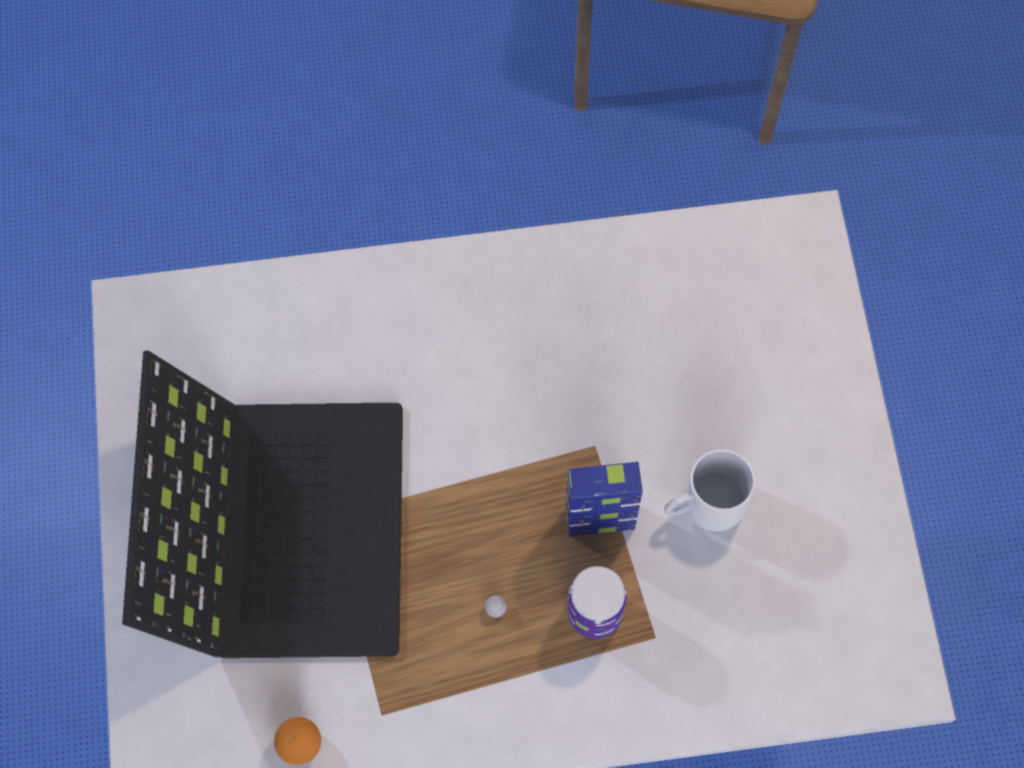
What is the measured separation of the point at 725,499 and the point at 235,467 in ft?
2.201

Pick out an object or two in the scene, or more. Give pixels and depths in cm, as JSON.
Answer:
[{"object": "mug", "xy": [716, 491], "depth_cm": 222.1}, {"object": "ball", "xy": [495, 606], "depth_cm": 214.3}]

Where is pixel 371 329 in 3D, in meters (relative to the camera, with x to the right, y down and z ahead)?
(-0.200, -0.078, 2.318)

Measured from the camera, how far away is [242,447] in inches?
88.38

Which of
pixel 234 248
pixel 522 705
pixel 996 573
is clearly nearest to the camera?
pixel 522 705

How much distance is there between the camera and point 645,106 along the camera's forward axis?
10.905 feet

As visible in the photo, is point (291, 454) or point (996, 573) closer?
point (291, 454)

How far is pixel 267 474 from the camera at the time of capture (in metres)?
2.229

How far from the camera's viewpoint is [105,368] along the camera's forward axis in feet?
7.556

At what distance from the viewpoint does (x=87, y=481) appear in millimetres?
3055

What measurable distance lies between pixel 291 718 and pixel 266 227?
4.547ft

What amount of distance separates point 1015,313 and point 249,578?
66.46 inches

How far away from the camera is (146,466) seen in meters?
2.038

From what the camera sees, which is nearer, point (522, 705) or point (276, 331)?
point (522, 705)

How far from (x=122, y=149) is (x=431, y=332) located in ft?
4.151

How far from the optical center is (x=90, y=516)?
9.943 feet

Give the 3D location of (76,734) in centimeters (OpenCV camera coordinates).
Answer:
(-77.1, 62.1, 288.7)

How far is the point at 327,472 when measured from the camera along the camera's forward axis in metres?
2.230
